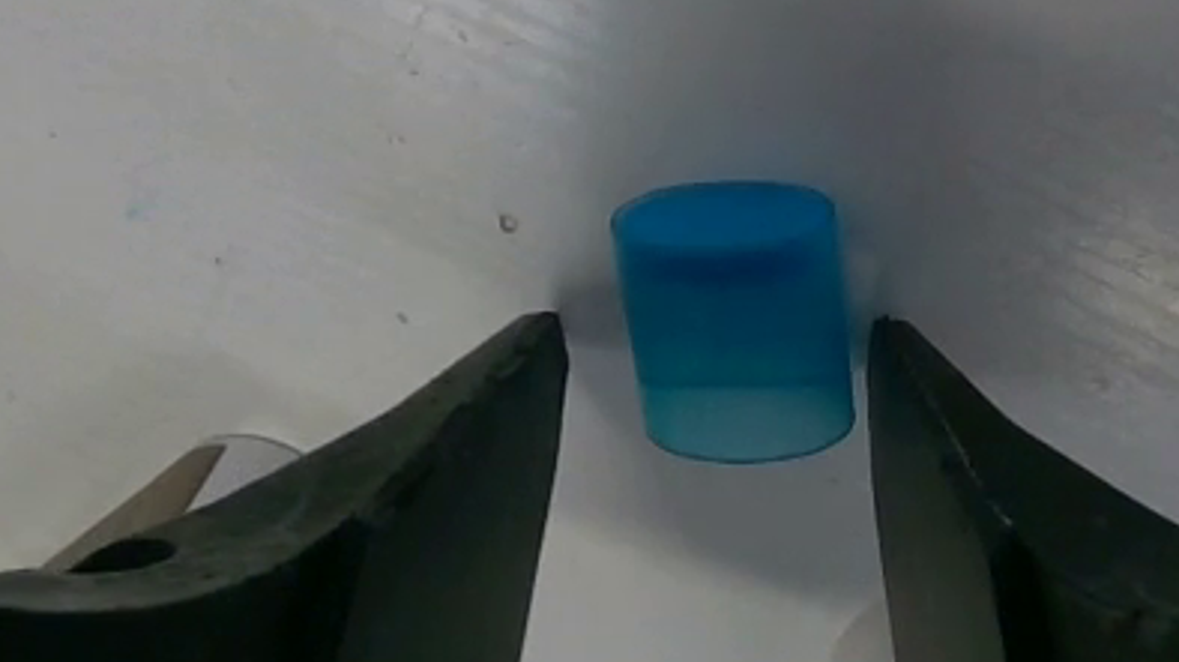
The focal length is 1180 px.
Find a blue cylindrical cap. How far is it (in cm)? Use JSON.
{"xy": [725, 265], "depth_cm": 13.2}
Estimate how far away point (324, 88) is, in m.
0.137
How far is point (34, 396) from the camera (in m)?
0.170
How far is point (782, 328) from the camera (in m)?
0.135
